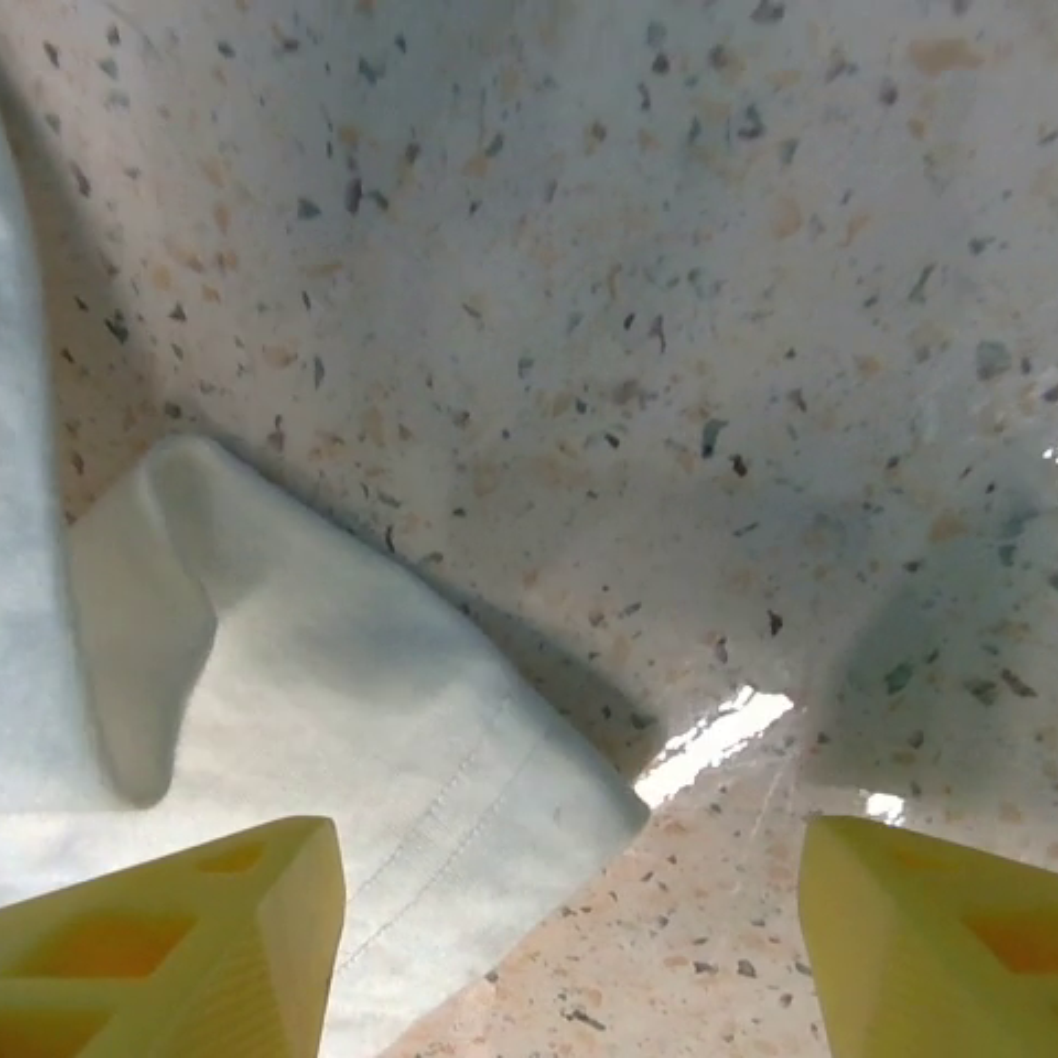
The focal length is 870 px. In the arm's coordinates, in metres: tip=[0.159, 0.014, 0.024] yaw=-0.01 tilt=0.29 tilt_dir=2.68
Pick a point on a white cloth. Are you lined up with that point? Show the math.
White cloth: at (276, 673)
Spot straight below the gripper: (601, 774)
Offset right in the image: about -0.043 m
Offset up in the image: about 0.009 m
Image right, in the arm's axes = (cos(yaw), sin(yaw)) = (cos(-0.01), sin(-0.01)) = (1.000, -0.010)
Image up, in the arm's axes = (-sin(yaw), cos(yaw)) = (0.010, 1.000)
Move = offset right * image right + offset up * image up = -0.043 * (1.000, -0.010) + 0.009 * (0.010, 1.000) = (-0.043, 0.009) m
Target = tip + move = (0.159, 0.014) + (-0.043, 0.009) = (0.116, 0.023) m
Distance to move = sqrt((-0.043)^2 + 0.009^2) = 0.044 m
Lined up (within 0.02 m)? 0.044 >= 0.02, so no
